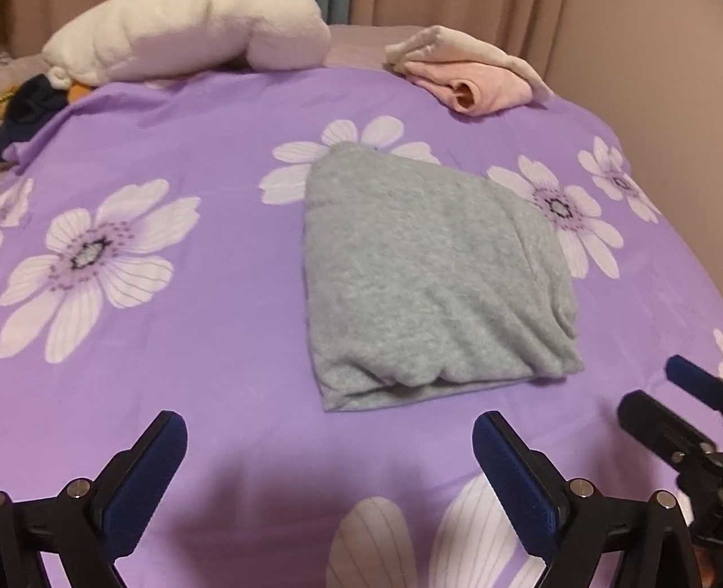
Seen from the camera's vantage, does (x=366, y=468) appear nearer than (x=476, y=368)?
Yes

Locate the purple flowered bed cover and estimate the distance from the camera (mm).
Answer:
(199,323), 240 mm

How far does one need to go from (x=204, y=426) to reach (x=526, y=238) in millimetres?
284

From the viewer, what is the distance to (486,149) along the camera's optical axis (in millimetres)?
499

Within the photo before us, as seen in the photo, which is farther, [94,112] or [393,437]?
[94,112]

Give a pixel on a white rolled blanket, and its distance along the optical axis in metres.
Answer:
(187,34), 0.364 metres

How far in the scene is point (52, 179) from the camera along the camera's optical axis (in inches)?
13.07

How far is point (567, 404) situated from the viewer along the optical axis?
234mm

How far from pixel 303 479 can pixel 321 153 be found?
393 millimetres

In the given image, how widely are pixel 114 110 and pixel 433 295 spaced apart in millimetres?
575

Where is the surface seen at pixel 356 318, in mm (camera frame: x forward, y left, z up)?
(206, 3, -15)

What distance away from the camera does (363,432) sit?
0.206 m

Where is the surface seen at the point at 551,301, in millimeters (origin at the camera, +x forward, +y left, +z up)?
(239, -145, -4)

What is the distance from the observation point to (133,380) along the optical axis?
202mm

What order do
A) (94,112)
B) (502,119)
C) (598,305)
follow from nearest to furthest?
(598,305) → (94,112) → (502,119)

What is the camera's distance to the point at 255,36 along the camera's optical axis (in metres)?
0.403

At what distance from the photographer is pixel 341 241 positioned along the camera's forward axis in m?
0.239

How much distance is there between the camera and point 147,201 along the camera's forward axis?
0.343m

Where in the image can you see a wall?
[719, 39]

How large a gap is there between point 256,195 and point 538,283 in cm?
29.6

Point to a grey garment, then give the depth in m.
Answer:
[425, 278], 0.216 m
